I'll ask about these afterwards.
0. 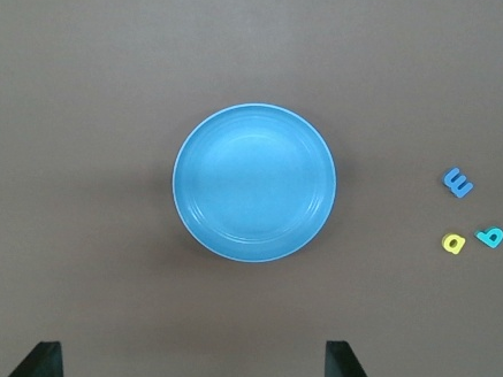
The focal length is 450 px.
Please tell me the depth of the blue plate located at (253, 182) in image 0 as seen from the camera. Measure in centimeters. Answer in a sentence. The blue plate located at (253, 182) in image 0 is at a depth of 56.1 cm.
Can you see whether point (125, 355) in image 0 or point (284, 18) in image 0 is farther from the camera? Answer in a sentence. Seen from the camera, of point (125, 355) in image 0 and point (284, 18) in image 0 the further one is point (125, 355) in image 0.
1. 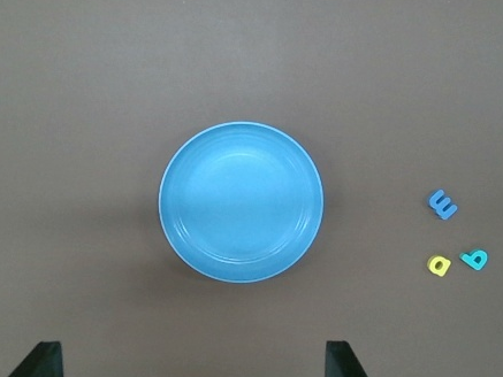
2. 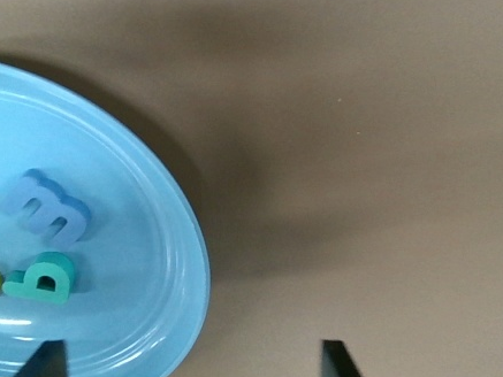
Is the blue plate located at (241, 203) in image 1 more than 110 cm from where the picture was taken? no
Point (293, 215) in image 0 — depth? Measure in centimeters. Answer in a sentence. Relative to the camera, point (293, 215) in image 0 sits at a depth of 57.2 cm.
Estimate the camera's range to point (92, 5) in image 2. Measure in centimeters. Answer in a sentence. The camera sees point (92, 5) in image 2 at a depth of 16.6 cm.
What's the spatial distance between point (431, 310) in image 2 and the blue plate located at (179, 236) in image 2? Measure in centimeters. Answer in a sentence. The Euclidean distance from point (431, 310) in image 2 to the blue plate located at (179, 236) in image 2 measures 15.3 cm.
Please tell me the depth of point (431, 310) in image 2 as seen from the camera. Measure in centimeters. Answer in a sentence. The camera depth at point (431, 310) in image 2 is 25.7 cm.
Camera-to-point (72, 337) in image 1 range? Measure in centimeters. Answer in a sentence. Along the camera's viewing axis, point (72, 337) in image 1 is 56.8 cm out.
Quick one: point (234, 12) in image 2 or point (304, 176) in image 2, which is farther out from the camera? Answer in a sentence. Out of point (304, 176) in image 2 and point (234, 12) in image 2, the one further from the camera is point (304, 176) in image 2.
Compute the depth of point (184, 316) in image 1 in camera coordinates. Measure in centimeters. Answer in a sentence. Point (184, 316) in image 1 has a depth from the camera of 57.8 cm.
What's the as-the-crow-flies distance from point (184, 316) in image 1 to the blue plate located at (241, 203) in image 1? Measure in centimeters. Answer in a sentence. distance from point (184, 316) in image 1 to the blue plate located at (241, 203) in image 1 is roughly 16.8 cm
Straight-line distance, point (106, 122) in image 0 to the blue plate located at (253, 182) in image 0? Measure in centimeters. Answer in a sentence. The straight-line distance between point (106, 122) in image 0 and the blue plate located at (253, 182) in image 0 is 19.7 cm.
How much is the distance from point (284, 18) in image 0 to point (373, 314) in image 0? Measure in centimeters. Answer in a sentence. Measured in 3D, the distance from point (284, 18) in image 0 to point (373, 314) in image 0 is 40.2 cm.
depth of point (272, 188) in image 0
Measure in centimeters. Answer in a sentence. Point (272, 188) in image 0 sits 56.4 cm from the camera.
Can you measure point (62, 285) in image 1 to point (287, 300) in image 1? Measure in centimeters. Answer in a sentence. In the real scene, point (62, 285) in image 1 and point (287, 300) in image 1 are separated by 29.0 cm, point to point.
